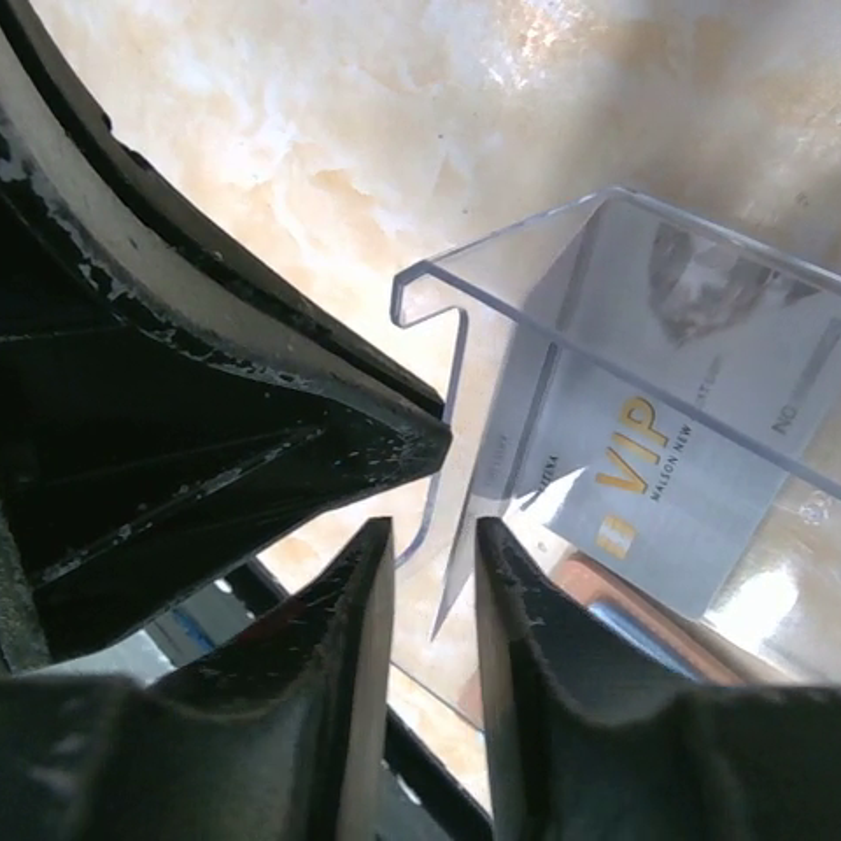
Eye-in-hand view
The pale whitish credit card at (750, 342) closer than 30 millimetres to the fingertips? Reply YES or NO.
Answer: NO
